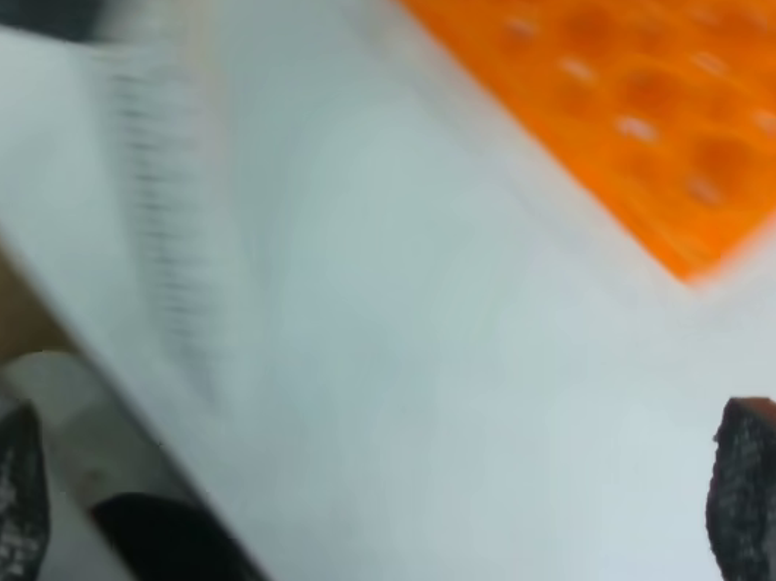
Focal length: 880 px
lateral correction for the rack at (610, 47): Right 4.0 inches
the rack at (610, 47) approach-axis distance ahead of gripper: 9.9 inches
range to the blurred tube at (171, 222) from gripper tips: 11.6 inches
